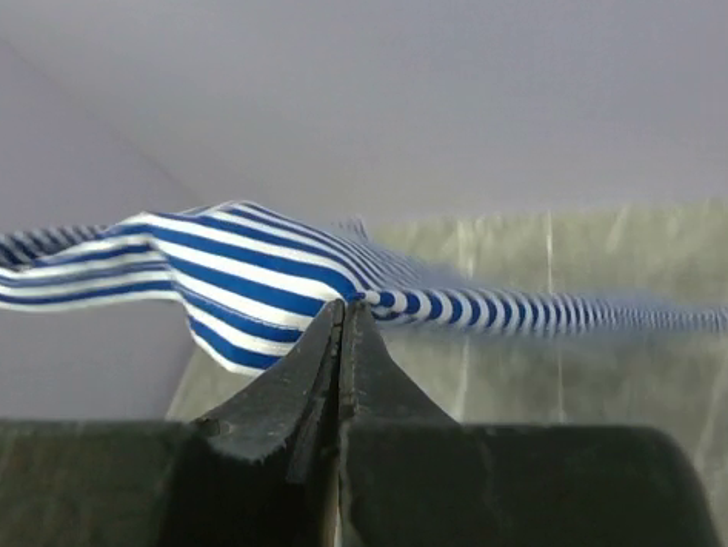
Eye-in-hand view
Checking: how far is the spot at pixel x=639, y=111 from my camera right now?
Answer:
55.6 cm
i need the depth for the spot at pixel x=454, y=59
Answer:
56.7 cm
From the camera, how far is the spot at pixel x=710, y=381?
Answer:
54.8 cm
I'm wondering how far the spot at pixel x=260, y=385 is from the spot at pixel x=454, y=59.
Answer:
53.3 cm
